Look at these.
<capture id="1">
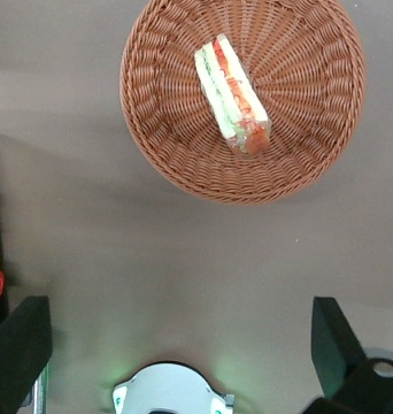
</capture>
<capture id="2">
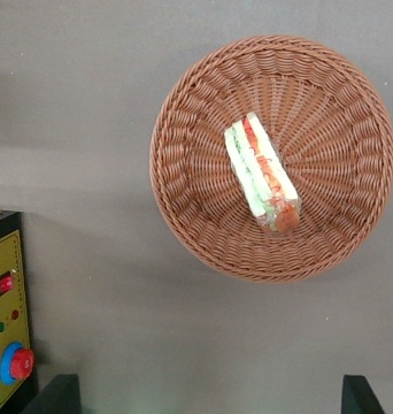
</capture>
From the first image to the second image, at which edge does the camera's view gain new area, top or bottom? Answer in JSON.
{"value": "top"}

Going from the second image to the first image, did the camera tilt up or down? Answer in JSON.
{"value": "down"}

